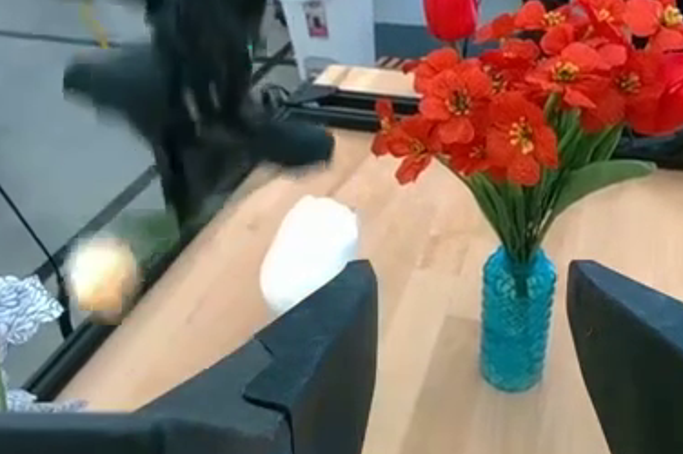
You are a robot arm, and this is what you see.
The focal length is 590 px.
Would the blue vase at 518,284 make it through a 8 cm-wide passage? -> Yes
